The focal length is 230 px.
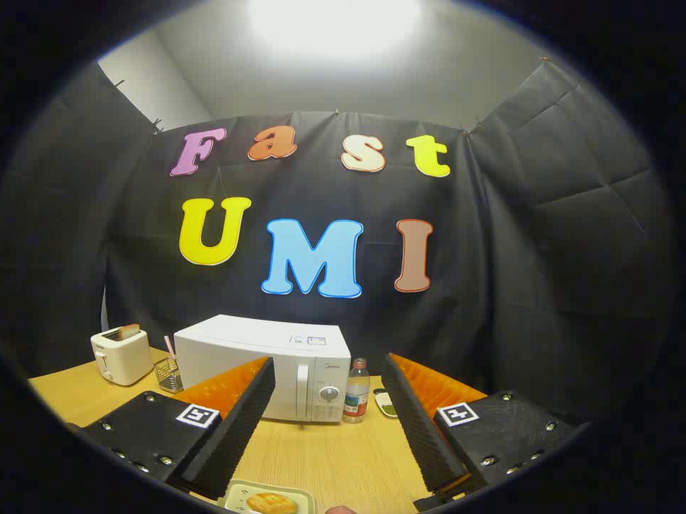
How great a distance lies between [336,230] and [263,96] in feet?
6.667

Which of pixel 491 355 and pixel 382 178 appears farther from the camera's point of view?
pixel 382 178

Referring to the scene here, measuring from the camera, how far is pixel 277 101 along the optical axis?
1614 millimetres

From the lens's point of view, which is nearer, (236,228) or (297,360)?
(297,360)

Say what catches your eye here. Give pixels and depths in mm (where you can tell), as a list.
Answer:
- toaster (120,355)
- plate (239,492)
- bottle (356,392): 440 mm
- microwave (286,382): 410 mm
- wire basket (169,375)
- food (271,502)

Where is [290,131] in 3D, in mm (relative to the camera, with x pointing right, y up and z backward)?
(-233, 668, -918)

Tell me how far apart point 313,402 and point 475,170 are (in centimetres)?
115.7

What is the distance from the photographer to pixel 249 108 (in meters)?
1.652

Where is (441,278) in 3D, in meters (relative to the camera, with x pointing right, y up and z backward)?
(0.366, -0.090, -0.815)

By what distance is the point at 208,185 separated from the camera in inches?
33.40

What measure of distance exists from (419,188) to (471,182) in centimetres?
26.2

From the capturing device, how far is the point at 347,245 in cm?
81.1

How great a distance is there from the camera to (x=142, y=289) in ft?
2.358

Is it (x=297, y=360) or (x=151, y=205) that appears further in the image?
(x=151, y=205)

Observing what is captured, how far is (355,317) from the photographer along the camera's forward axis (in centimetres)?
78.0

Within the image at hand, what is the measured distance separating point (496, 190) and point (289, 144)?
915 mm

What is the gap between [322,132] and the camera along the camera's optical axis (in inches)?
35.76

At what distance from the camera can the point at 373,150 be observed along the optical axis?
90.0cm
